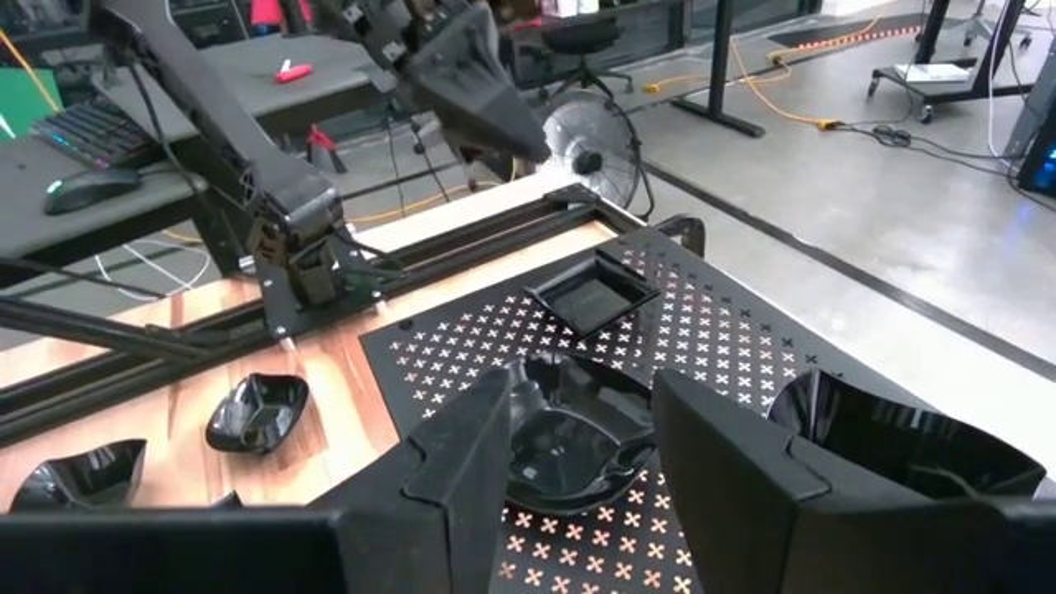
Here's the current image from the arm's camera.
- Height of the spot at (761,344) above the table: 15.3cm.
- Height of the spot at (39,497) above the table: 3.3cm.
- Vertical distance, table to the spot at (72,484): 2.7cm.
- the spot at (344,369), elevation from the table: 0.0cm.
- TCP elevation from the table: 28.9cm.
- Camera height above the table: 37.2cm.
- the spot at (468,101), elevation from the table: 27.5cm.
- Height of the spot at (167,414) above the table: 0.0cm.
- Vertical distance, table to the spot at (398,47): 30.2cm.
